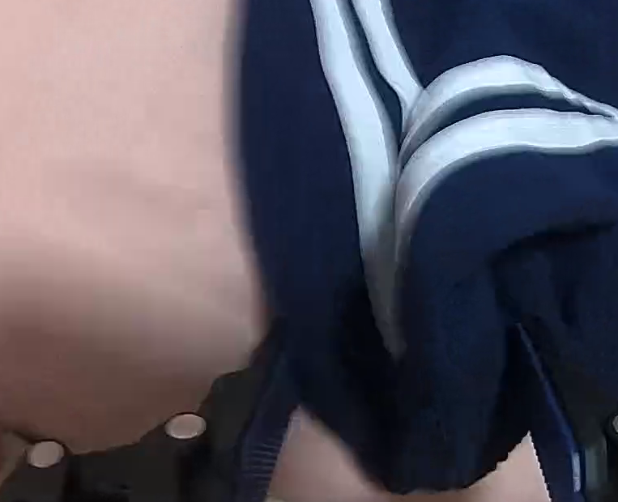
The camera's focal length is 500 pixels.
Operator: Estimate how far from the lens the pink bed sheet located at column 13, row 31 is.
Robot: About 107 mm.
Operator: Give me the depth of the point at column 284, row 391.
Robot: About 98 mm.
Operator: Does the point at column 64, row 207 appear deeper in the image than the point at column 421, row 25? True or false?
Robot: False.
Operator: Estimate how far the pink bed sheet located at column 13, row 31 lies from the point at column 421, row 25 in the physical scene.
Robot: About 124 mm.
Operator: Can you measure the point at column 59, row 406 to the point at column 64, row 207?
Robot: About 48 mm.
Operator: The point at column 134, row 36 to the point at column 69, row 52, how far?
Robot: About 19 mm.
